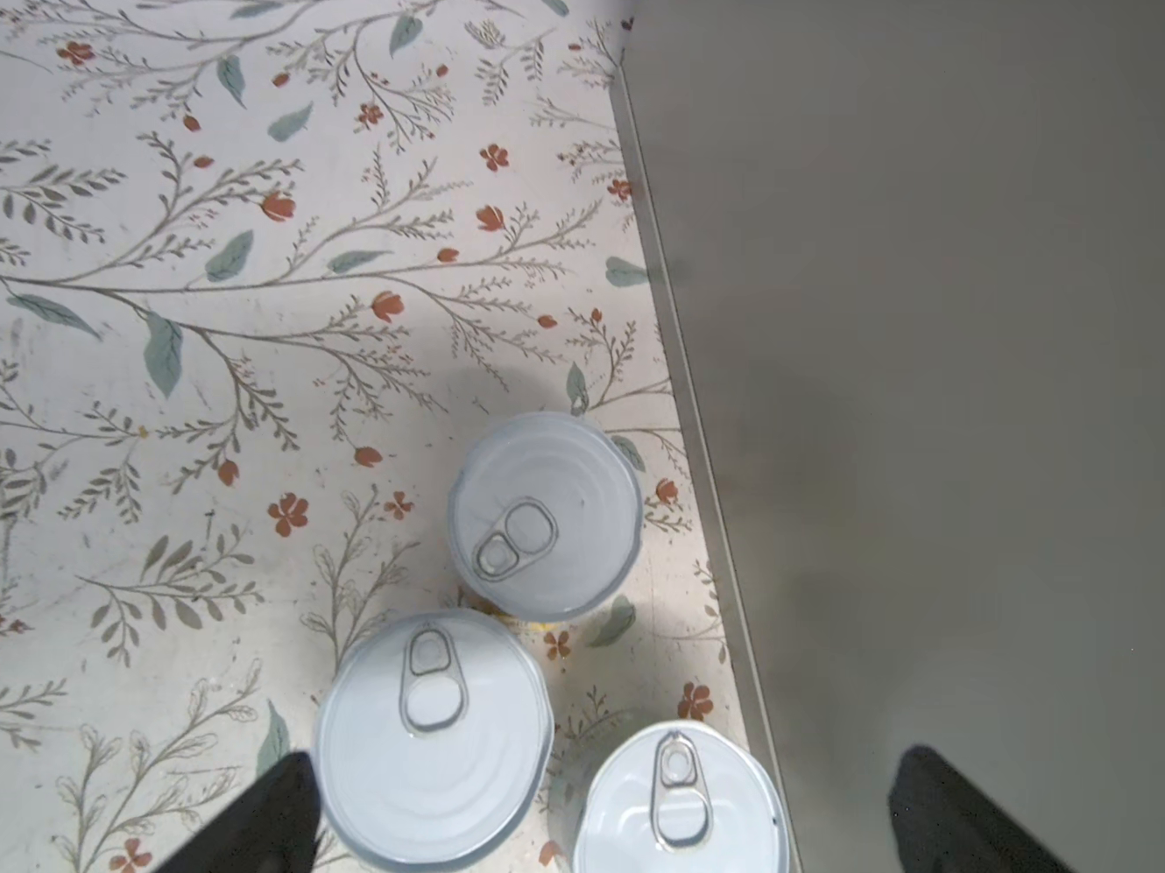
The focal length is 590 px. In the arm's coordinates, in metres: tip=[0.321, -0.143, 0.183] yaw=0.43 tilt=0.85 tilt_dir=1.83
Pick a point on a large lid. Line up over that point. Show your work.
Large lid: at (544, 502)
Spot straight below the gripper: (533, 737)
Offset right in the picture: about 0.001 m
Offset up in the picture: about 0.076 m
Picture right, in the arm's axes = (cos(yaw), sin(yaw)) = (cos(0.43), sin(0.43)) = (0.909, 0.417)
Picture up, in the arm's axes = (-sin(yaw), cos(yaw)) = (-0.417, 0.909)
Move = offset right * picture right + offset up * picture up = 0.001 * (0.909, 0.417) + 0.076 * (-0.417, 0.909) = (-0.031, 0.070) m
Target = tip + move = (0.321, -0.143) + (-0.031, 0.070) = (0.290, -0.073) m
Distance to move = sqrt((-0.031)^2 + 0.070^2) = 0.077 m
Already lined up (within 0.02 m)? 0.077 >= 0.02, so no
